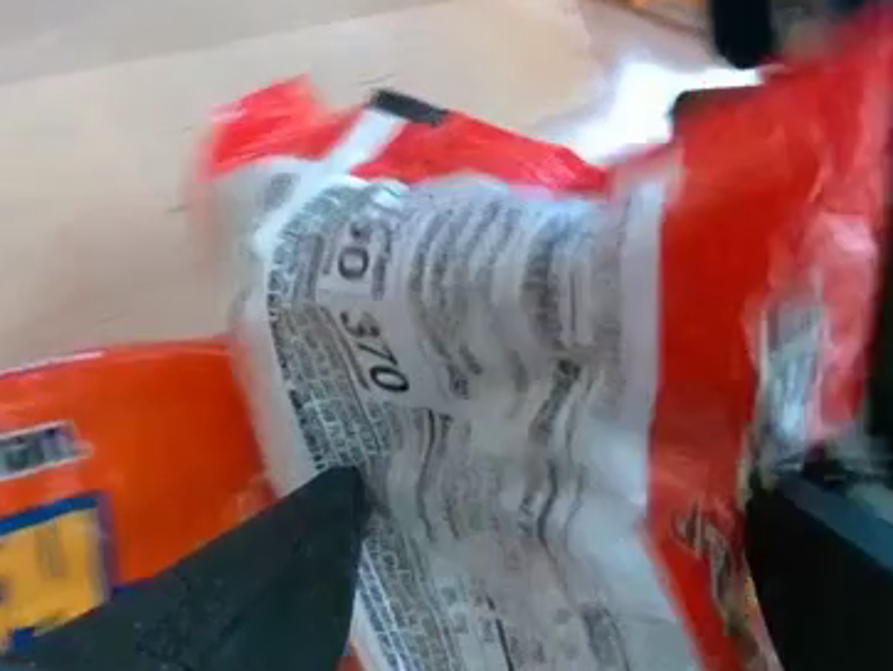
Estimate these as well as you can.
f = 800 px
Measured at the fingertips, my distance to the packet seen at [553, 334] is 1.1 inches.
